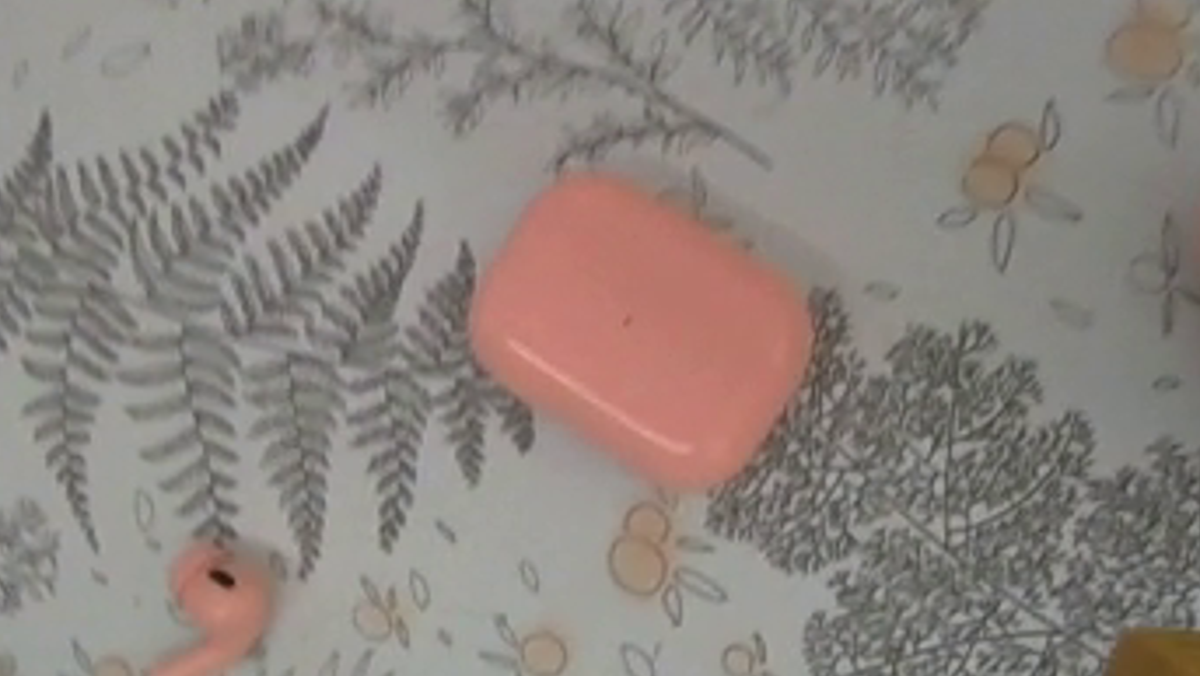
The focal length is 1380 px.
Q: In the wrist camera image, which vertical direction is the closed pink case seen at (x=641, y=323) from the loose earbud? Pick down or up.
(a) up
(b) down
A: a
Q: I need the closed pink case seen at (x=641, y=323) at the loose earbud. Do I move it left or right in the picture?
(a) left
(b) right
A: a
Q: Would a finger opening of 90 millimetres be too small for the closed pink case seen at (x=641, y=323)?
(a) Yes
(b) No
A: b
